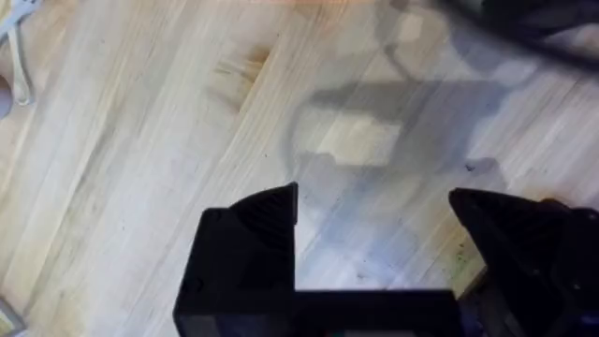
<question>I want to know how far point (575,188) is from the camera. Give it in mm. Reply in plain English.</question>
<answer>297 millimeters.</answer>
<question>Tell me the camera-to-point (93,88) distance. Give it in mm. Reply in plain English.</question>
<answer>Approximately 398 millimeters.</answer>
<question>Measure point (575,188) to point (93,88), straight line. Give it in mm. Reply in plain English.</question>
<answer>Best guess: 504 millimeters.</answer>
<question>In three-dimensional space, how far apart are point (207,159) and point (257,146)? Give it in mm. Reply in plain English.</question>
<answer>roughly 61 millimeters</answer>
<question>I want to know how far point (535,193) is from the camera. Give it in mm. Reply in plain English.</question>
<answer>It's about 305 millimeters away.</answer>
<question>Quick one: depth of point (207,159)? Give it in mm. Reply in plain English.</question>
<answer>Estimated at 377 millimeters.</answer>
